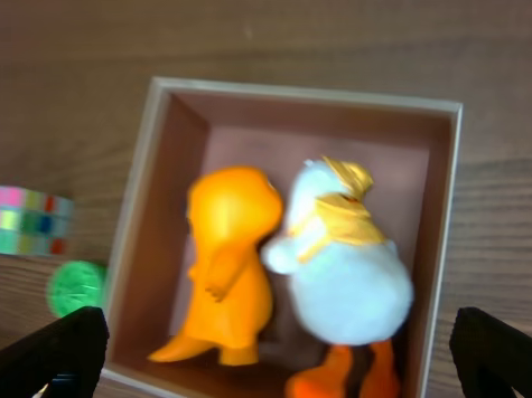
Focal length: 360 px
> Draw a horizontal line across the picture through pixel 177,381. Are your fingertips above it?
yes
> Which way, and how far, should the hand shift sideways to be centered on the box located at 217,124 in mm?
51 millimeters to the left
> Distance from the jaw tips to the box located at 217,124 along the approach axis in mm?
approximately 249 millimeters
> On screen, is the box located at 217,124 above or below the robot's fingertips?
above
